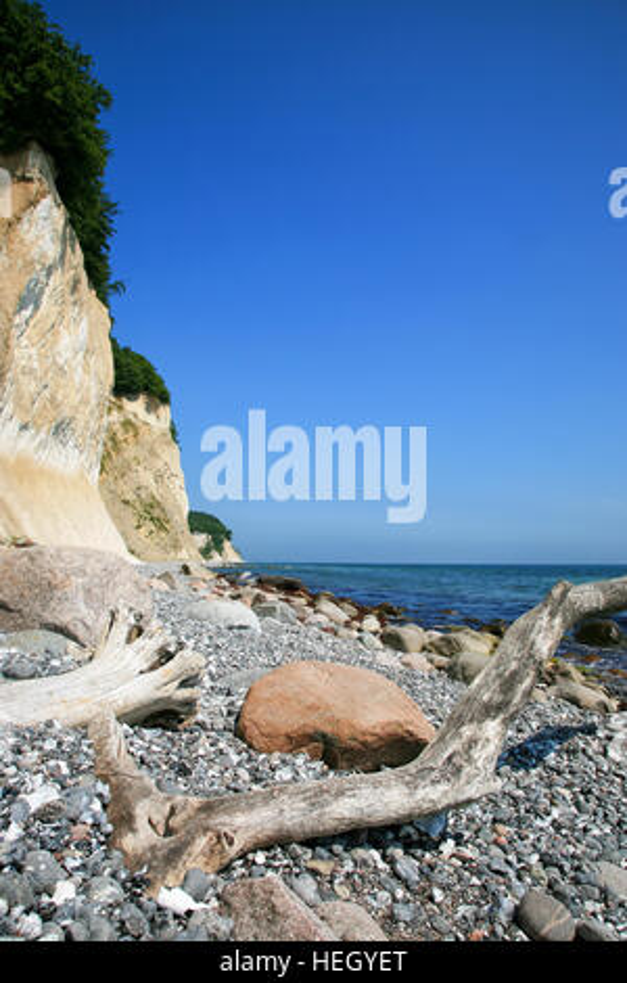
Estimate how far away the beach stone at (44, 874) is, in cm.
219.8
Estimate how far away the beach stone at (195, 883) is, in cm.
229.0
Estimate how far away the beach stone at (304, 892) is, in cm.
253.3
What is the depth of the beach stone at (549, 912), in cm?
259.5
